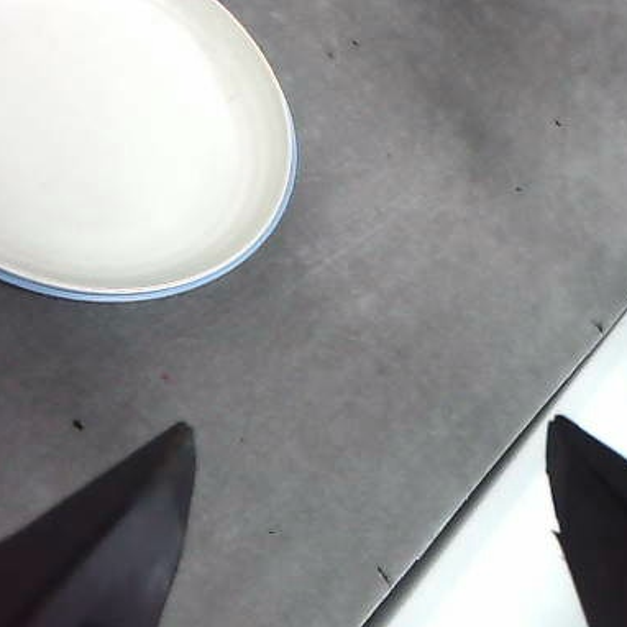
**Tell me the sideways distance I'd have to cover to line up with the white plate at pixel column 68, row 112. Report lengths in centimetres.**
Left by 15.9 cm.

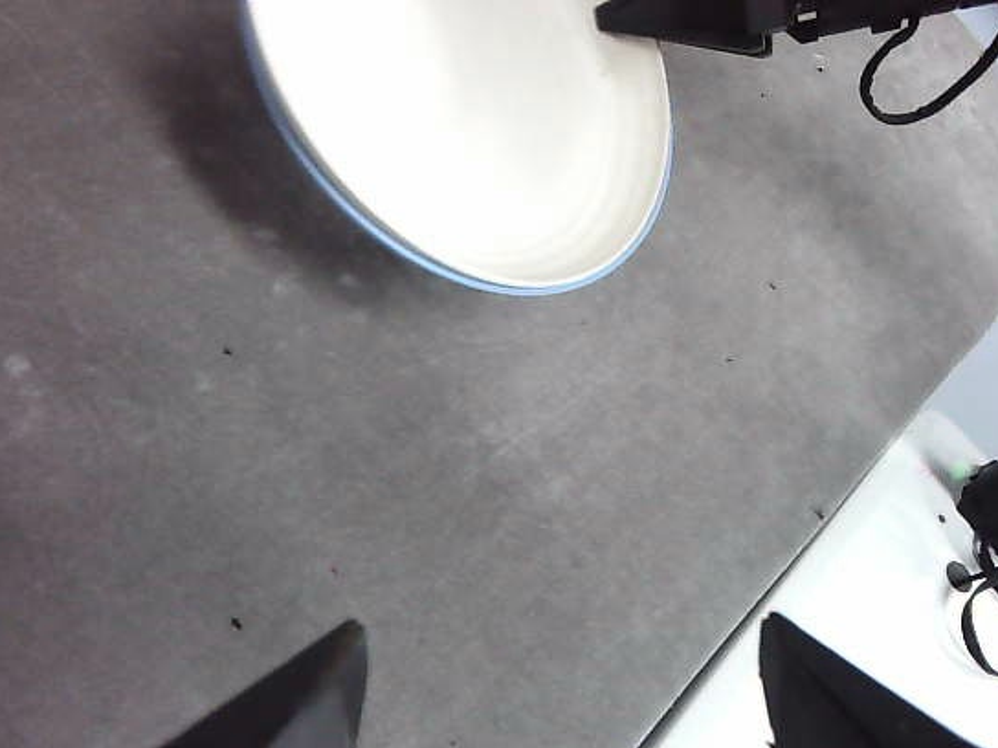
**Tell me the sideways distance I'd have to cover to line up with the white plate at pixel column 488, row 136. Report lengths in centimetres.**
Left by 3.8 cm.

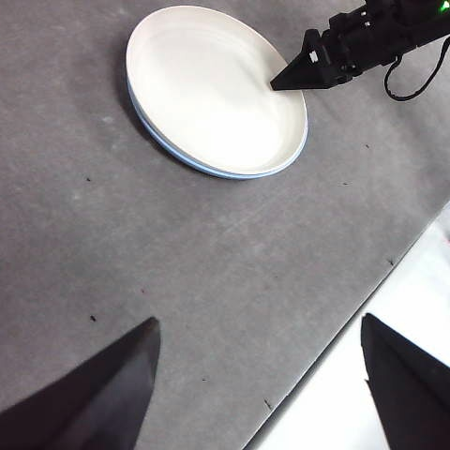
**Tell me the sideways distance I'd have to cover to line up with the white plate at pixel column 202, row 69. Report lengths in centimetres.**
Left by 7.0 cm.

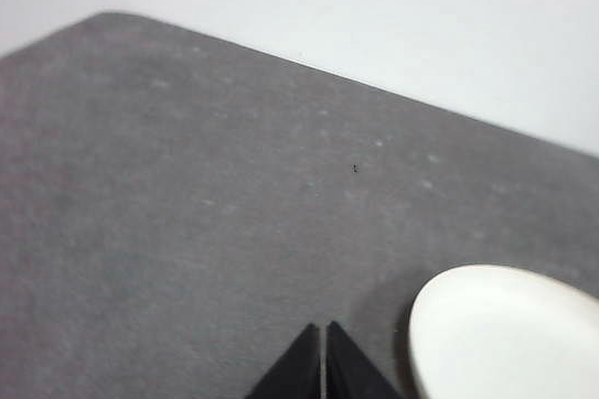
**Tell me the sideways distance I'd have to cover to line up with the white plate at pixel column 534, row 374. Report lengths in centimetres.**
Right by 13.2 cm.

